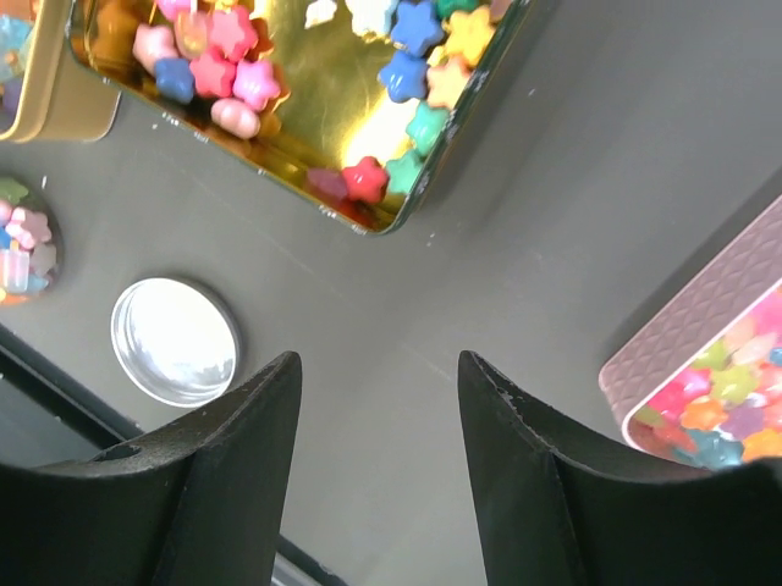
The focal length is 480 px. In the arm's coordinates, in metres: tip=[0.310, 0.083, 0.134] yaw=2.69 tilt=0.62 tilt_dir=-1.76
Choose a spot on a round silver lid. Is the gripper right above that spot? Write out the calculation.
Round silver lid: at (175, 341)
Spot straight below the gripper: (422, 275)
Offset right in the picture ~ -0.159 m
Offset up in the picture ~ -0.053 m
Picture right, in the arm's axes = (cos(yaw), sin(yaw)) = (cos(2.69), sin(2.69)) = (-0.900, 0.436)
Picture up, in the arm's axes = (-sin(yaw), cos(yaw)) = (-0.436, -0.900)
Move = offset right * picture right + offset up * picture up = -0.159 * (-0.900, 0.436) + (-0.053) * (-0.436, -0.900) = (0.166, -0.022) m
Goal = tip + move = (0.310, 0.083) + (0.166, -0.022) = (0.476, 0.061) m
Length of the move = sqrt(0.166**2 + (-0.022)**2) = 0.167 m
Lined up (within 0.02 m)? 0.167 >= 0.02, so no
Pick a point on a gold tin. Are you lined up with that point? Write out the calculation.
Gold tin: at (64, 103)
Spot straight below the gripper: (422, 275)
Offset right in the picture ~ -0.188 m
Offset up in the picture ~ 0.089 m
Picture right, in the arm's axes = (cos(yaw), sin(yaw)) = (cos(2.69), sin(2.69)) = (-0.900, 0.436)
Picture up, in the arm's axes = (-sin(yaw), cos(yaw)) = (-0.436, -0.900)
Move = offset right * picture right + offset up * picture up = -0.188 * (-0.900, 0.436) + 0.089 * (-0.436, -0.900) = (0.130, -0.162) m
Goal = tip + move = (0.310, 0.083) + (0.130, -0.162) = (0.440, -0.079) m
Length of the move = sqrt(0.130**2 + (-0.162)**2) = 0.208 m
Lined up (within 0.02 m)? 0.208 >= 0.02, so no
